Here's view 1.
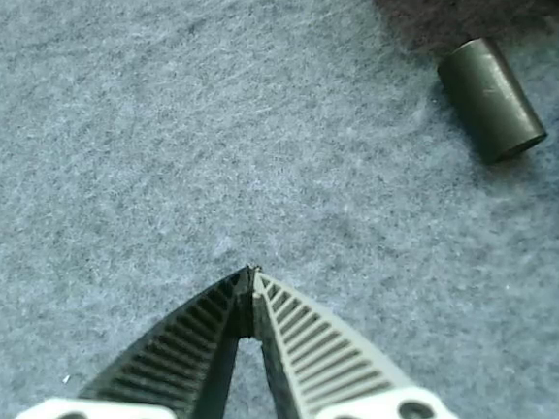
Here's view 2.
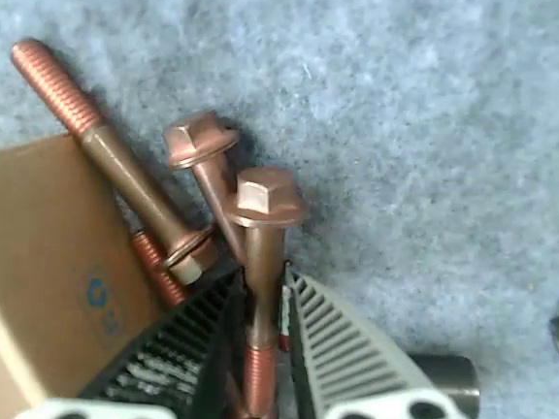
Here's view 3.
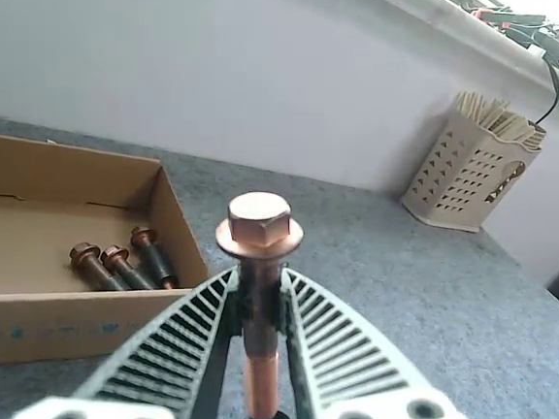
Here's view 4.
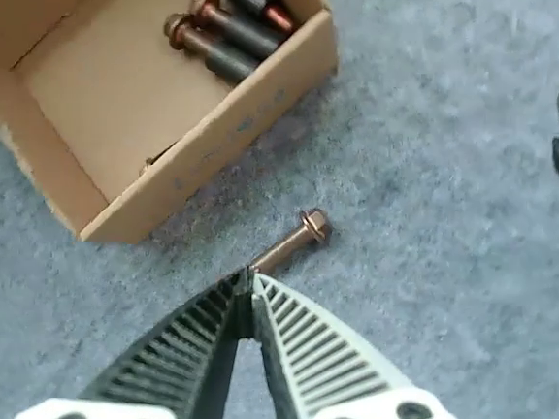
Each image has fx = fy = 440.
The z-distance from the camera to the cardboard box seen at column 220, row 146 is 22.1 centimetres.
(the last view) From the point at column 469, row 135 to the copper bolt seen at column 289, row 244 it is 10.5 centimetres.
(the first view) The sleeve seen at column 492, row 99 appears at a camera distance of 12.7 centimetres.
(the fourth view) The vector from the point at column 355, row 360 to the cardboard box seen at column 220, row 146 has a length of 15.1 centimetres.
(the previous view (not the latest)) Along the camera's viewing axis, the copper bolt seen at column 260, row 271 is 11.4 centimetres out.
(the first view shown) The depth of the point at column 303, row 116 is 15.5 centimetres.
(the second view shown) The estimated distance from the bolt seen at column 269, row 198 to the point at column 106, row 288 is 5.0 centimetres.
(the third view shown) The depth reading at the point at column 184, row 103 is 48.1 centimetres.
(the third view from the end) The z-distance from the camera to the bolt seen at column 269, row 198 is 10.1 centimetres.
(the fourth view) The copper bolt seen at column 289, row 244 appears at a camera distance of 22.3 centimetres.
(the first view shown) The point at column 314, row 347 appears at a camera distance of 9.5 centimetres.
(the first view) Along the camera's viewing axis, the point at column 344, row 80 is 15.4 centimetres out.
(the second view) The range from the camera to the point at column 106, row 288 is 11.4 centimetres.
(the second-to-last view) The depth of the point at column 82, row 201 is 36.1 centimetres.
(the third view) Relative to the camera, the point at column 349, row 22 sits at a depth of 51.0 centimetres.
